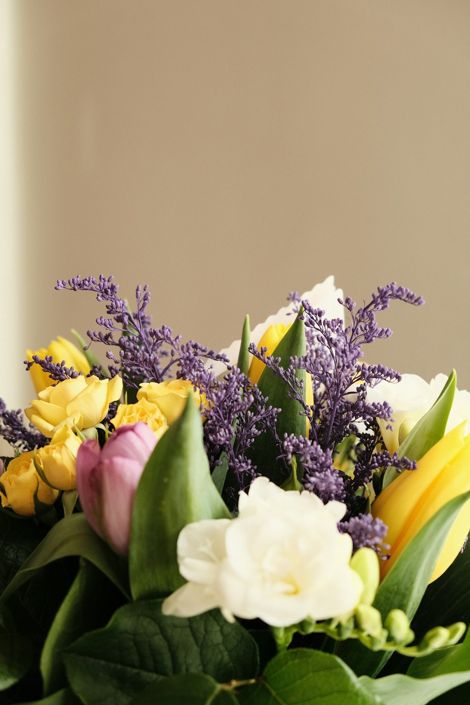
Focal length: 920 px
distance from camera to the pink tulip petal @ (119,499)? Use inches. -> 14.8 inches
Any idea how wide the green leaf @ (170,505) is? Use inches. -> 1.5 inches
What distance separates the purple statice sprig @ (140,336) from the camera? Use inches. -> 20.2 inches
How long is the yellow rose bud @ (74,403) please? Use inches. -> 2.0 inches
Can the hand, opened 2 inches, get around the white freesia flower @ (268,560)? Answer yes or no. -> no
